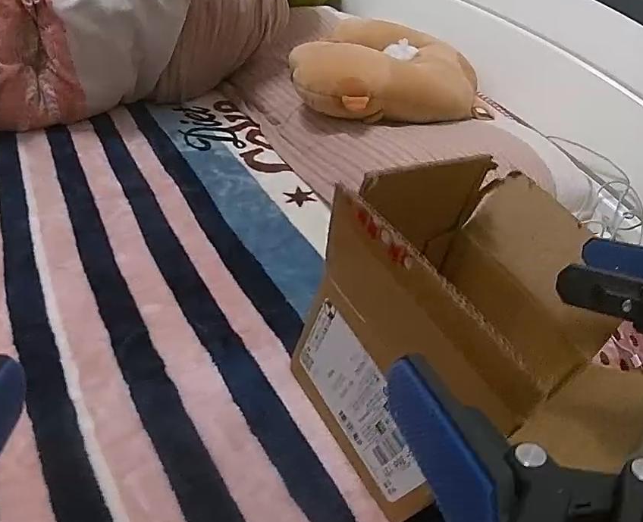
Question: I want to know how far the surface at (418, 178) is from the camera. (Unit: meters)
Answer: 0.284 metres.

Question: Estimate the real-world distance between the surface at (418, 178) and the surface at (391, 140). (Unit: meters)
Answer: 0.275 metres.

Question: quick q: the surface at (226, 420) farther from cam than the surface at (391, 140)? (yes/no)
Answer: No.

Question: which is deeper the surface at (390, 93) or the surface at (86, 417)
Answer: The surface at (390, 93).

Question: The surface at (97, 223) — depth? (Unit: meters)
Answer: 0.414 metres.

